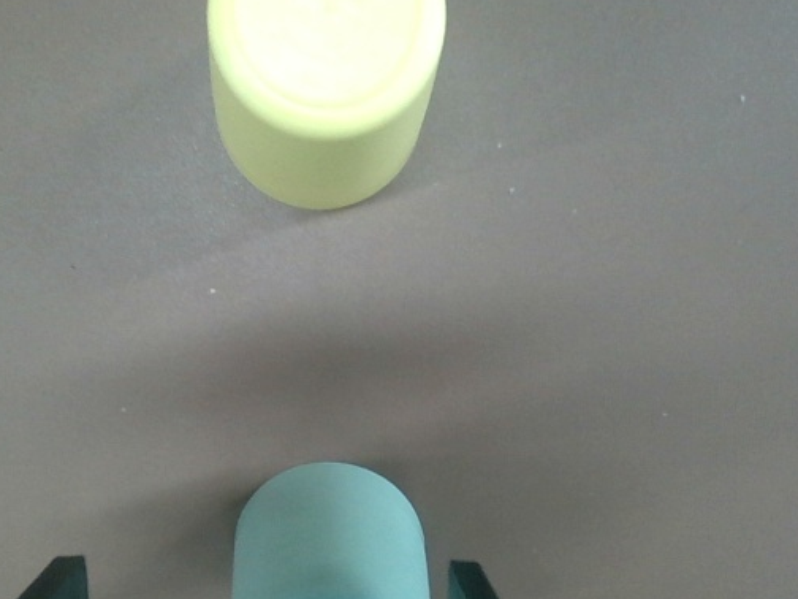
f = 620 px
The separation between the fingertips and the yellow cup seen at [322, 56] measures 0.131 m.
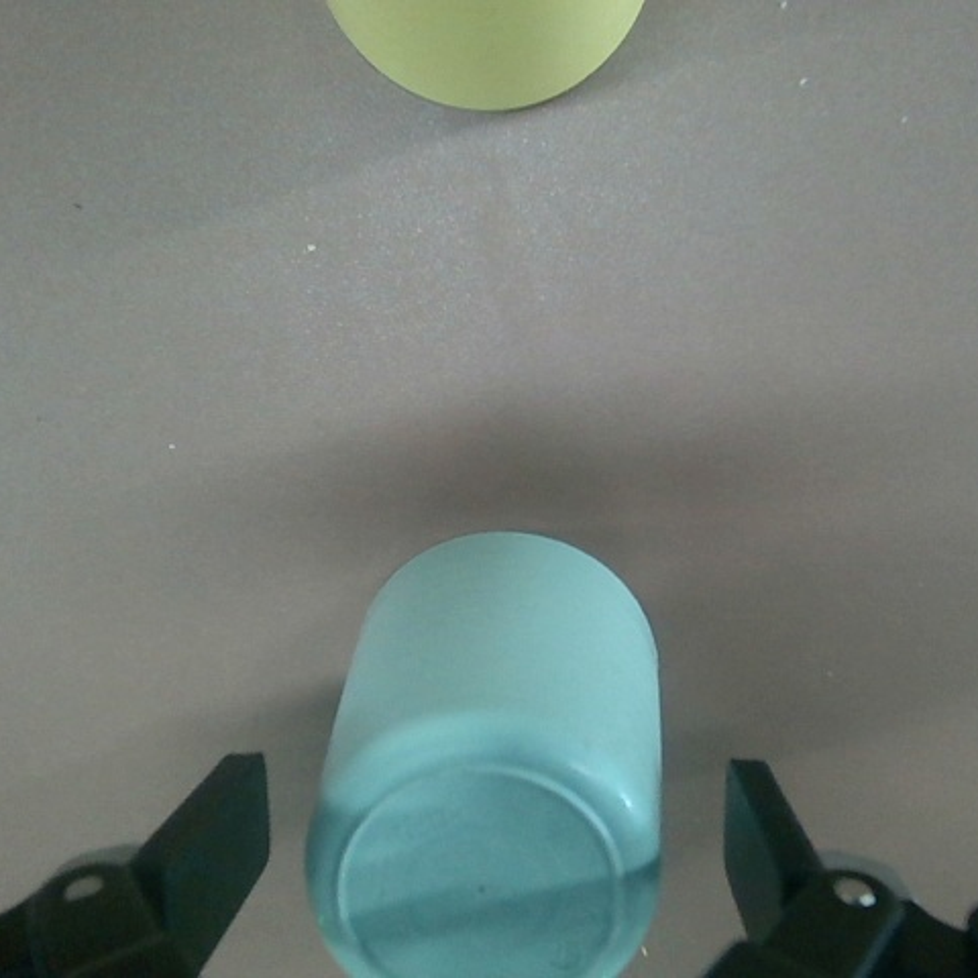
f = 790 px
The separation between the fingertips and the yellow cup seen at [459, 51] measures 0.146 m.
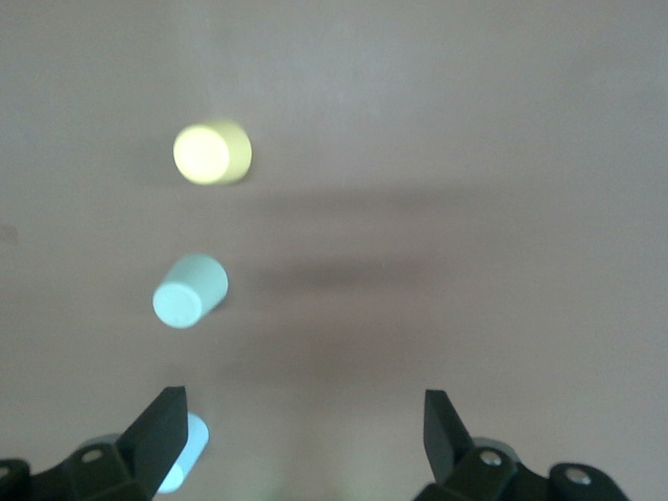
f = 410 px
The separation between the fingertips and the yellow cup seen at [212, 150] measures 0.316 m.
